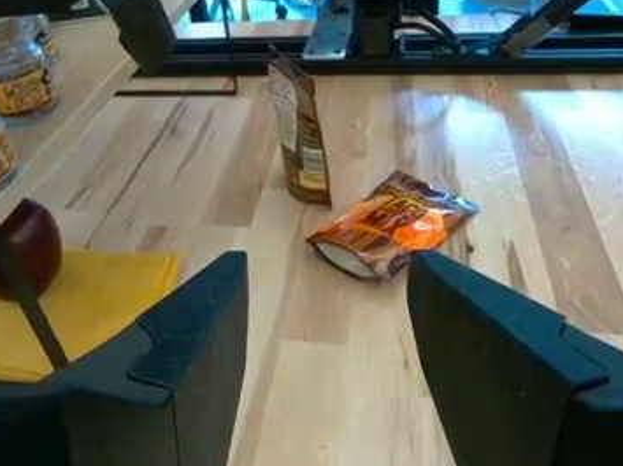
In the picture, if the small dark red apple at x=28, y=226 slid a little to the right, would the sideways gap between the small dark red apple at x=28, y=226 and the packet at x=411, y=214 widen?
No.
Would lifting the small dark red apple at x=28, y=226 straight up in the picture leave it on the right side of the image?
No.
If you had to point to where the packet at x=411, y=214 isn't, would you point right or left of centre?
Left.
